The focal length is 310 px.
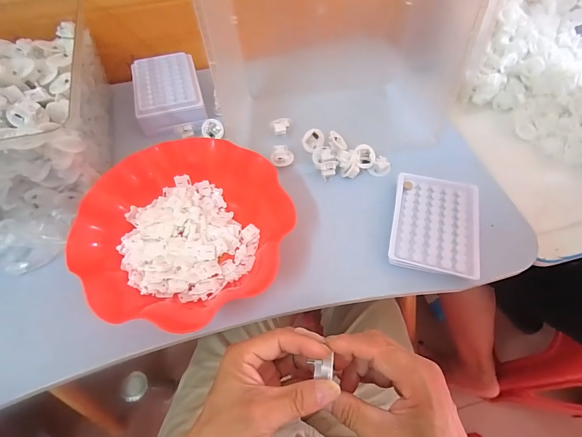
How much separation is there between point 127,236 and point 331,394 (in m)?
0.278

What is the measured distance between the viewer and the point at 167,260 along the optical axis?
35.8 cm

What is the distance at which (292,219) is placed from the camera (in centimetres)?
34.0

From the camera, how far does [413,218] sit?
0.382m

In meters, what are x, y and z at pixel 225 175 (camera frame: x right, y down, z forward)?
(-0.085, -0.056, 0.405)

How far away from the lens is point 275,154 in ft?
1.437

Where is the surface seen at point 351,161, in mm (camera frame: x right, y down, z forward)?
(81, -77, 422)

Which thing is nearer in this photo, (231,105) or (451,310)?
(231,105)

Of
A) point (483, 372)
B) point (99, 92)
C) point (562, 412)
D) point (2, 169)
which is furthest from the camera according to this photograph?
point (562, 412)

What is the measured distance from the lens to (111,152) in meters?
0.445

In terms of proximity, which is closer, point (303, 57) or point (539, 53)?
point (303, 57)

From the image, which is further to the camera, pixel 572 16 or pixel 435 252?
pixel 572 16

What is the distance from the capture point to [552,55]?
0.536 meters

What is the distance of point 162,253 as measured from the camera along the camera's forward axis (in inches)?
14.09

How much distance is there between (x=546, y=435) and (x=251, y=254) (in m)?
1.247

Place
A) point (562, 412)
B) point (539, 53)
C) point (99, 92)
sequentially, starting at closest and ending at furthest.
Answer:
point (99, 92)
point (539, 53)
point (562, 412)

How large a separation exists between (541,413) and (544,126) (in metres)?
0.973

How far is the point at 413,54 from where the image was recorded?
0.460 m

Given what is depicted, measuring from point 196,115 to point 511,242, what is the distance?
46.6cm

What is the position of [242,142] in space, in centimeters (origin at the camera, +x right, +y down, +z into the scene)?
(-7.2, -11.3, 46.7)

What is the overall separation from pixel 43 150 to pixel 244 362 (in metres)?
0.291

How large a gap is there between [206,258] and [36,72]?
11.20 inches

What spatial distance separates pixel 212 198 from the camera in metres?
0.413
